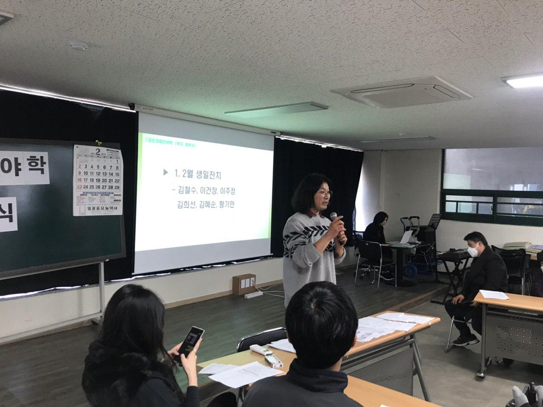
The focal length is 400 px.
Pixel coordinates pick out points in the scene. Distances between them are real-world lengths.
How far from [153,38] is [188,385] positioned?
1.97 metres

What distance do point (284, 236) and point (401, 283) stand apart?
503 centimetres

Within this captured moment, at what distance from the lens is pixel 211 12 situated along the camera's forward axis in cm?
208

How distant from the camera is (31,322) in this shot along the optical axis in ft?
12.9

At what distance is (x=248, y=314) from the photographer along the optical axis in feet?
16.4

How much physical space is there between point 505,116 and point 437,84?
1.75 metres

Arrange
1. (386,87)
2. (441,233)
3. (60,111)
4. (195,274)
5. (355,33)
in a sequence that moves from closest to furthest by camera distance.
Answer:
(355,33), (386,87), (60,111), (195,274), (441,233)

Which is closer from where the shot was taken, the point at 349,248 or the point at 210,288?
the point at 210,288

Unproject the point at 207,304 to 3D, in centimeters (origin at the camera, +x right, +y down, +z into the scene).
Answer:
(-85, 133, 534)

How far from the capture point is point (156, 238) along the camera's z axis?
4.89 meters

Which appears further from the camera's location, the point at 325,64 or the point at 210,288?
the point at 210,288

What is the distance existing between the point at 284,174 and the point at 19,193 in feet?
13.5

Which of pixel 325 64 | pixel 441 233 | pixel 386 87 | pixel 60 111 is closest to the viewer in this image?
pixel 325 64

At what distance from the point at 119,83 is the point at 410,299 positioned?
4.77m

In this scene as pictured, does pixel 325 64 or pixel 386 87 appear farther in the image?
pixel 386 87

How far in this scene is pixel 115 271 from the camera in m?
4.60

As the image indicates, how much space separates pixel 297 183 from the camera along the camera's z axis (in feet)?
23.6

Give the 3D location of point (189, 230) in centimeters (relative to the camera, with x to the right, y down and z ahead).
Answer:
(-106, 35, 522)

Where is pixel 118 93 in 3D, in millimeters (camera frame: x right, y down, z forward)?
(-1515, -1087, 3999)

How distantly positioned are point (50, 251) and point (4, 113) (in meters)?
1.35

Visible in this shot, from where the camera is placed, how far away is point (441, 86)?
3.27 metres

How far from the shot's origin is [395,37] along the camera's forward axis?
7.65 ft

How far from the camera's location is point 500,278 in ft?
13.4
